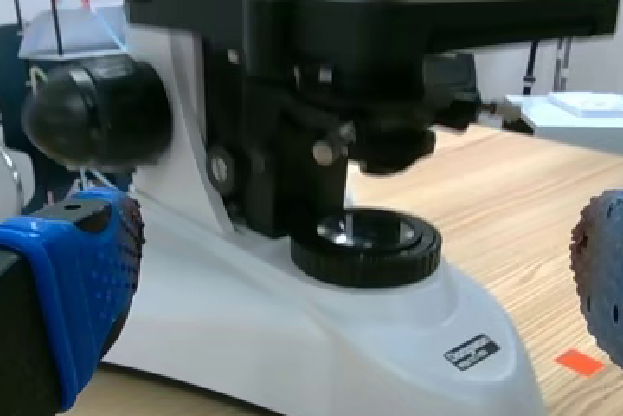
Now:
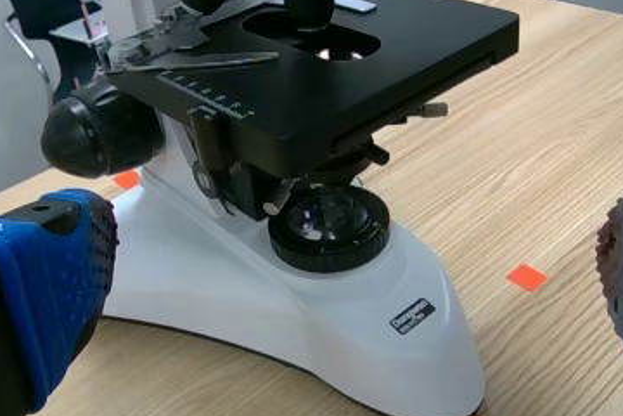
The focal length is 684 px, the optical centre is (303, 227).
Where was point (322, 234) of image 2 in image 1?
[360, 243]
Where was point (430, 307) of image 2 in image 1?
[493, 346]
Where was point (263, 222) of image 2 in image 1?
[283, 239]
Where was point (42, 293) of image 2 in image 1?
on the gripper
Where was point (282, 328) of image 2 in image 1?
[297, 362]
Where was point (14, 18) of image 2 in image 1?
out of view
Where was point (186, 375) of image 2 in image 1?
out of view
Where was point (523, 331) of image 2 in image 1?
out of view
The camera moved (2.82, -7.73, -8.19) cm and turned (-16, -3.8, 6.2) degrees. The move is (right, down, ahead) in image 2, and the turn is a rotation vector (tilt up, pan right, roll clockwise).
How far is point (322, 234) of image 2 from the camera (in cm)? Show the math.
Match in image 1: (360, 243)
Lens distortion: small
Corrected for the turn = (360, 243) rotated by (16, 3.8, -6.2) degrees = (400, 39)
Shift in y = 39 - 234 = -195 px
Pixels from centre = 39 - 227 = -188 px
Depth = (focal length · move down - pixels from centre · move ahead) / shift = (684 · (-7.73) - (-188) · (-8.19)) / (-195) = (-5287.32 - 1539.72) / (-195) = -6827.04 / (-195) = 35.0 cm
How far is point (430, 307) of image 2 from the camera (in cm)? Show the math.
Match in image 1: (493, 346)
Lens distortion: small
Corrected for the turn = (493, 346) rotated by (16, 3.8, -6.2) degrees = (543, 130)
Shift in y = 130 - 307 = -177 px
Pixels from centre = 130 - 227 = -97 px
Depth = (focal length · move down - pixels from centre · move ahead) / shift = (684 · (-7.73) - (-97) · (-8.19)) / (-177) = (-5287.32 - 794.43) / (-177) = -6081.75 / (-177) = 34.4 cm
